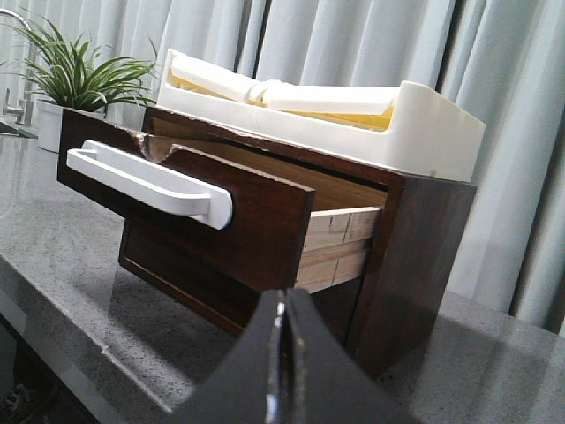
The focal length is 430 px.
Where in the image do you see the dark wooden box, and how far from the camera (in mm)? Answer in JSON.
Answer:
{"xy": [415, 239], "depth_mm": 405}

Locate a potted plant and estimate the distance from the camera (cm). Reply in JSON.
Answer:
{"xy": [75, 74], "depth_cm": 118.9}

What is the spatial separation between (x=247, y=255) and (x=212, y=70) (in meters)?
0.28

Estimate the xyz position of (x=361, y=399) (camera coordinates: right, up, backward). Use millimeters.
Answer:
(11, -30, -66)

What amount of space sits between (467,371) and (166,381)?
0.34 metres

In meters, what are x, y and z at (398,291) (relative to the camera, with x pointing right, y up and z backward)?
(0.107, -0.085, -0.412)

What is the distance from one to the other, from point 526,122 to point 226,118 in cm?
54.9

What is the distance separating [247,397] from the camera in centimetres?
6.7

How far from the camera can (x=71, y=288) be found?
48.6 centimetres

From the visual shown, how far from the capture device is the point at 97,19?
152.2 centimetres

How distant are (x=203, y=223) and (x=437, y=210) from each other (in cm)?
24.2

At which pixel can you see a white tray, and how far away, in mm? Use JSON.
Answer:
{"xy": [424, 124], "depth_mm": 378}

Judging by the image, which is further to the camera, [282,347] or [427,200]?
[427,200]

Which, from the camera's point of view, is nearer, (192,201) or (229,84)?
(192,201)

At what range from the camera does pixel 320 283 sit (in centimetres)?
31.3

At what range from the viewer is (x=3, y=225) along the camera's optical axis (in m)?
0.62

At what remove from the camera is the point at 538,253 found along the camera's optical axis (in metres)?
0.74

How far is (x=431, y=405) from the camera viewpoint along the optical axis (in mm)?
421

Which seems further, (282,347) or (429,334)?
(429,334)

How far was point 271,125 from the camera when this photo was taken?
1.437ft
